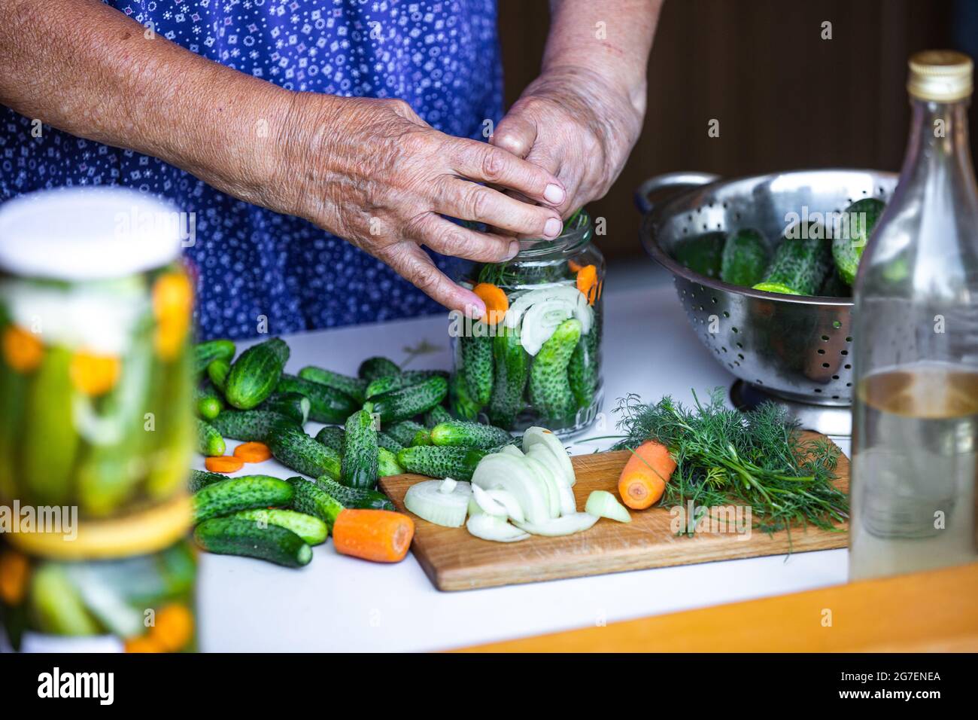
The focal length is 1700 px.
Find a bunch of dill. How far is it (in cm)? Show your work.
Pixel: (739, 460)
Edges: (616, 411), (847, 501)
Size in pixels = sqrt((847 - 616)^2 + (501 - 411)^2) = 248 px
True size: about 20.1 cm
Depth = focal length * true size / size in pixels = 1700 * 20.1 / 248 = 137.8 cm
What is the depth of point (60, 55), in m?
1.422
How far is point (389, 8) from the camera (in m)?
1.706
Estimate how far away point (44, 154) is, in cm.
166.1
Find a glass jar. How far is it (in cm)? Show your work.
Pixel: (535, 337)
Edges: (505, 427), (578, 212)
Size in pixels = sqrt((578 - 505)^2 + (427 - 212)^2) = 227 px
True size: about 19.5 cm
Depth = focal length * true size / size in pixels = 1700 * 19.5 / 227 = 146.0 cm
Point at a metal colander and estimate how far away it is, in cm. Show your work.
Pixel: (761, 318)
Edges: (714, 175), (831, 434)
Size in pixels = sqrt((831 - 714)^2 + (434 - 175)^2) = 284 px
True size: about 24.8 cm
Depth = focal length * true size / size in pixels = 1700 * 24.8 / 284 = 148.5 cm
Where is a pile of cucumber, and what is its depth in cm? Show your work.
Pixel: (326, 459)
Edges: (192, 470), (502, 429)
Size in pixels = sqrt((502 - 192)^2 + (470 - 429)^2) = 313 px
True size: about 26.6 cm
Depth = focal length * true size / size in pixels = 1700 * 26.6 / 313 = 144.5 cm
